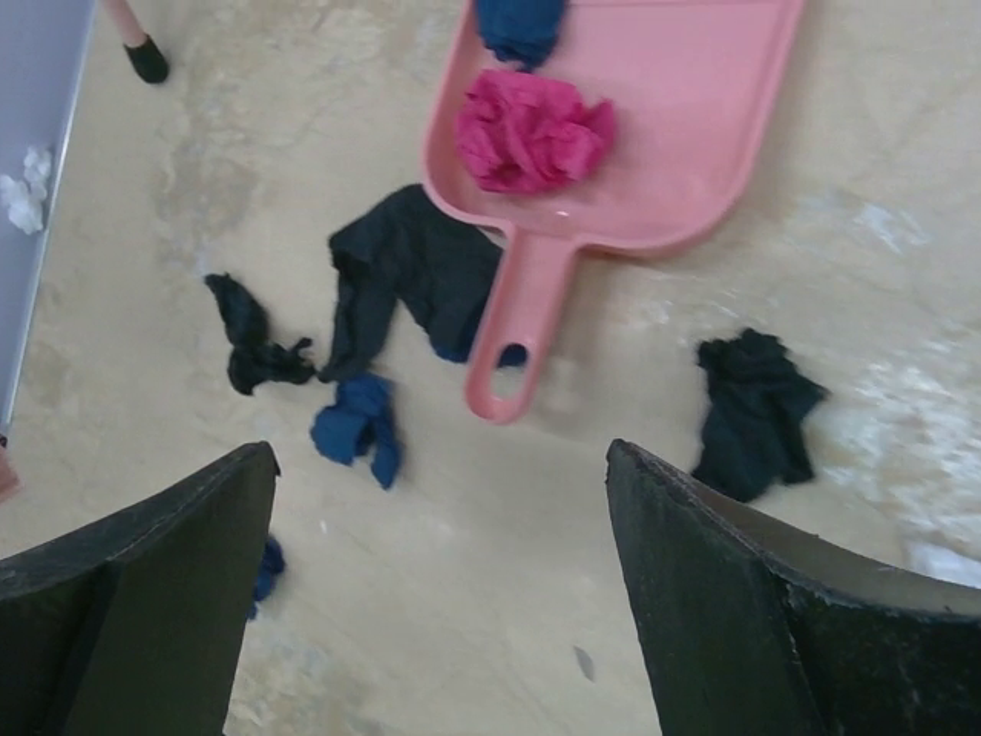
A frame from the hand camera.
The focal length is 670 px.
Operator: If the image were mirrored left-to-right, which side would the pink dustpan be on relative to the magenta wad, right or left?
Robot: left
Operator: If the pink dustpan were nudged slightly rightward in the image, would it get farther sideways from the magenta wad?
Robot: yes
